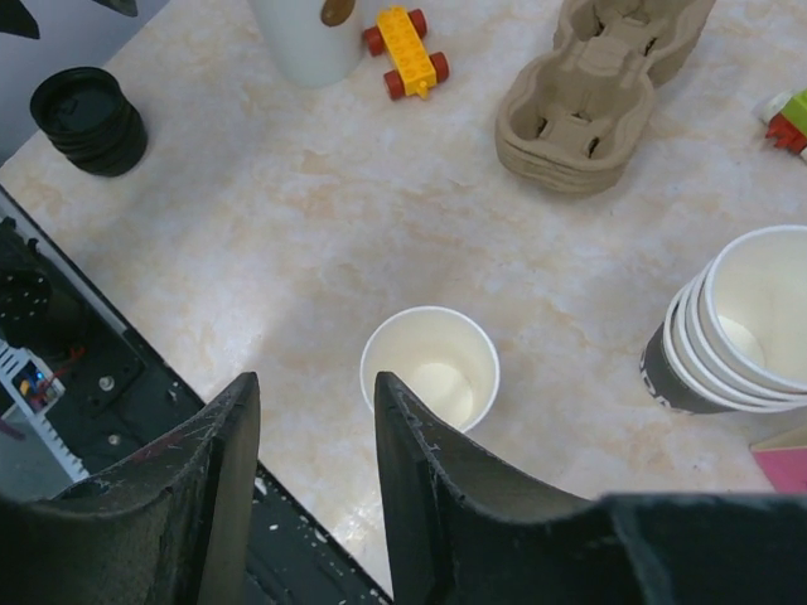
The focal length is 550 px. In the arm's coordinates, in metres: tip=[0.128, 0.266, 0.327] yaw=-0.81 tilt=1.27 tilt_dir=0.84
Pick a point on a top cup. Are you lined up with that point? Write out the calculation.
Top cup: at (782, 305)
Going straight down, the gripper lands at: (411, 480)
Error right in the image ≈ 0.237 m
Error up in the image ≈ 0.089 m
Image right, in the arm's axes = (cos(yaw), sin(yaw)) = (cos(-0.81), sin(-0.81)) = (0.689, -0.724)
Image up, in the arm's axes = (-sin(yaw), cos(yaw)) = (0.724, 0.689)
Move = error right * image right + error up * image up = 0.237 * (0.689, -0.724) + 0.089 * (0.724, 0.689) = (0.228, -0.110) m
New position = tip + move = (0.128, 0.266) + (0.228, -0.110) = (0.356, 0.156) m
Distance to move = sqrt(0.228^2 + (-0.110)^2) = 0.253 m
Lined up (within 0.02 m)? 0.253 >= 0.02, so no
